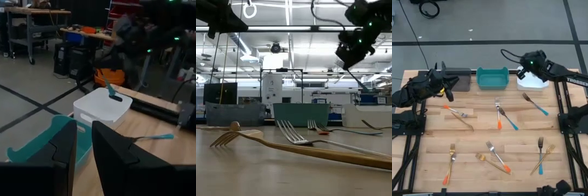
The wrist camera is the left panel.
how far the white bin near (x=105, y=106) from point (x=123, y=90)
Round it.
0.2 m
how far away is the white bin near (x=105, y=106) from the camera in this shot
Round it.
0.7 m
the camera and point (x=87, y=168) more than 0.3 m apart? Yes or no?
yes
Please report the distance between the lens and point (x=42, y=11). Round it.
3.3 m
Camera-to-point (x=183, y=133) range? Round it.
0.7 m
